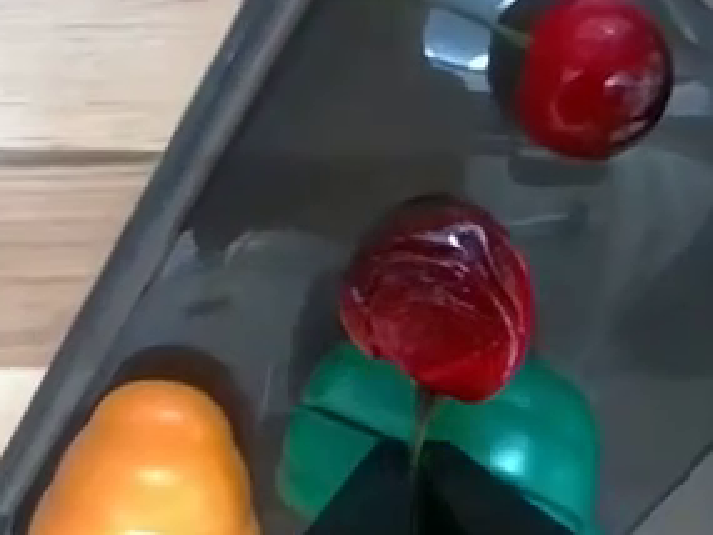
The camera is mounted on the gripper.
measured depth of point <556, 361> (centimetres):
16.4
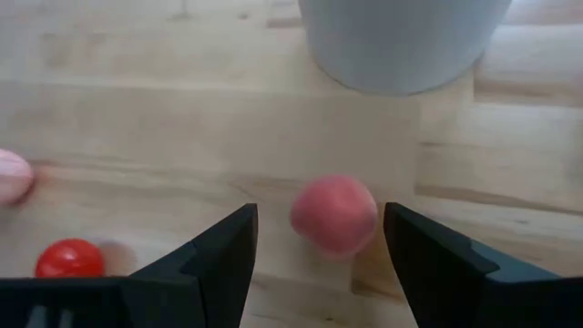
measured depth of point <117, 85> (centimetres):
19.0
